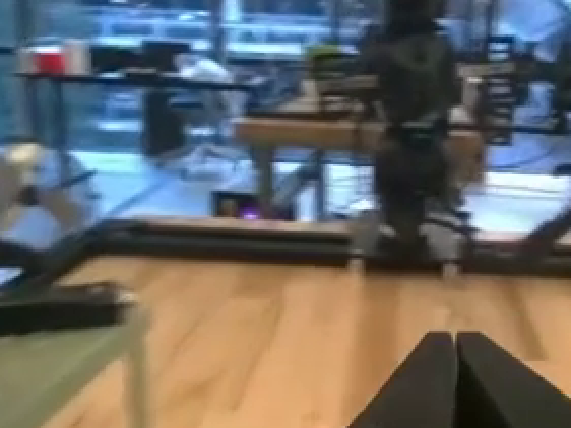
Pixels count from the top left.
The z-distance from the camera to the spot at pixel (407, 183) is 74 cm.
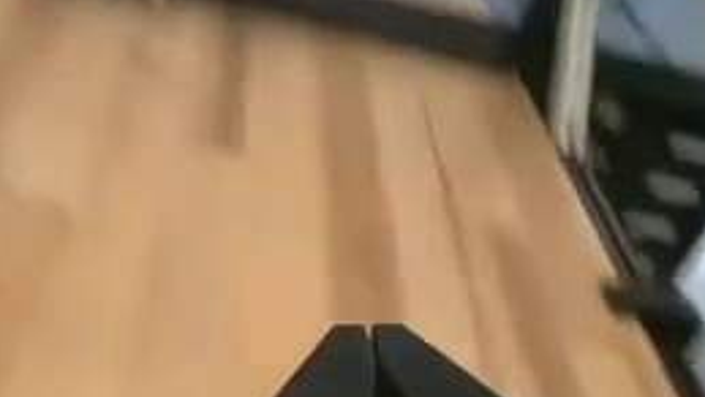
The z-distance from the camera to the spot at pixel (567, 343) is 48 cm.
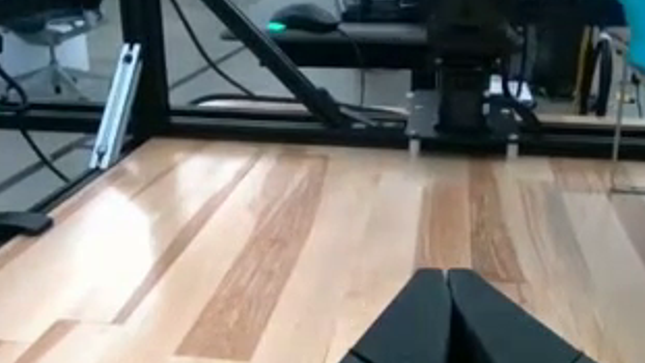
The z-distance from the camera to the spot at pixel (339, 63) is 110 cm.
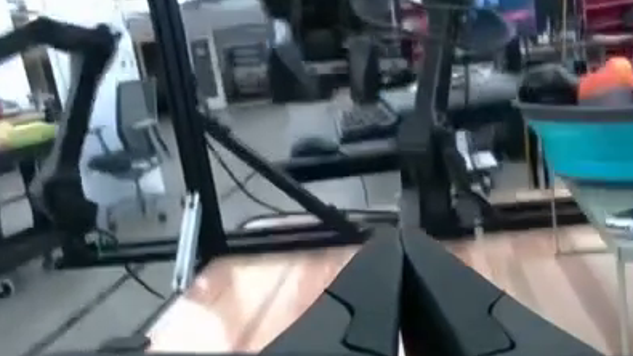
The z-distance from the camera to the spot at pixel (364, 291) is 8 cm.
